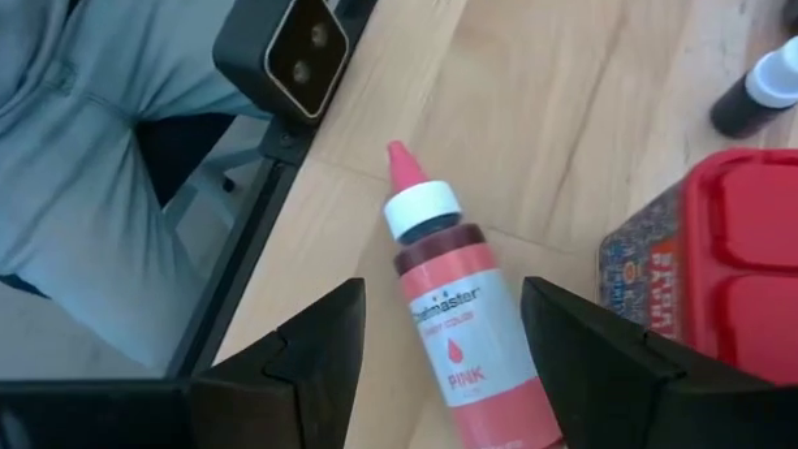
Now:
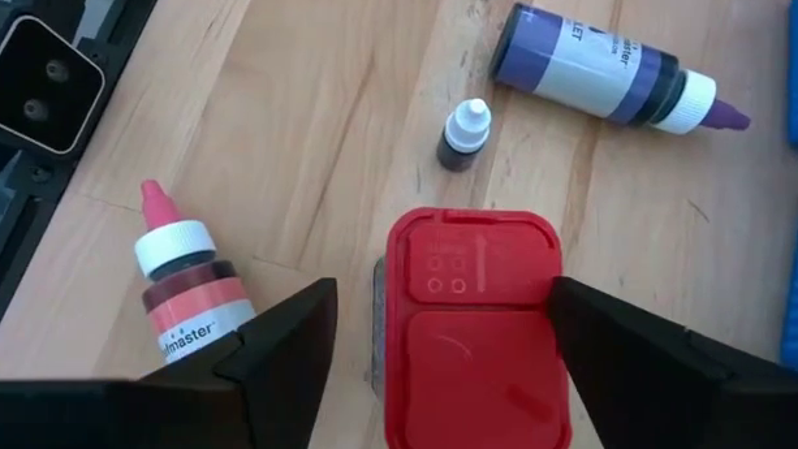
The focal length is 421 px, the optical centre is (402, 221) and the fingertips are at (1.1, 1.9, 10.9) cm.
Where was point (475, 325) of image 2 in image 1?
out of view
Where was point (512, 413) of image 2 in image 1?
out of view
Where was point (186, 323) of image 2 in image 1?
[443, 289]
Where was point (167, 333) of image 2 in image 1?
[423, 298]
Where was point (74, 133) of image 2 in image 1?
[322, 98]
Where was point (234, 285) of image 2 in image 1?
[488, 252]
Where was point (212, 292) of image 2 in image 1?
[467, 258]
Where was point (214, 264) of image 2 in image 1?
[468, 227]
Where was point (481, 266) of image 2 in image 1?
out of view
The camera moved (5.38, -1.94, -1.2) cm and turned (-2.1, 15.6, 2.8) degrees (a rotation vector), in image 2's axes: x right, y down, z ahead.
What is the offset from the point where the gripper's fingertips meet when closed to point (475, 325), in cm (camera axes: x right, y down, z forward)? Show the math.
Same point in image 1: out of view, so can't triangulate
Depth by eye ≈ 10.1 cm
Right of the camera = (x − centre x) × depth ÷ focal length = (475 − 402) × 10.1 ÷ 421 = 1.8 cm
Down from the camera = (y − centre y) × depth ÷ focal length = (325 − 221) × 10.1 ÷ 421 = 2.5 cm
From the fingertips = (right, down, depth) − fingertips = (1.8, 2.5, 10.1) − (1.1, 1.9, 10.9) = (0.7, 0.6, -0.8) cm
Would closing now pinch that exact spot? yes
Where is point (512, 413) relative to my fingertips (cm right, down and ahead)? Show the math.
Same point in image 1: out of view, so can't triangulate
Depth by eye ≈ 9.9 cm
Right of the camera = (x − centre x) × depth ÷ focal length = (512 − 402) × 9.9 ÷ 421 = 2.6 cm
Down from the camera = (y − centre y) × depth ÷ focal length = (413 − 221) × 9.9 ÷ 421 = 4.5 cm
From the fingertips = (right, down, depth) − fingertips = (2.6, 4.5, 9.9) − (1.1, 1.9, 10.9) = (1.5, 2.6, -1.0) cm
Would closing now pinch that exact spot? no
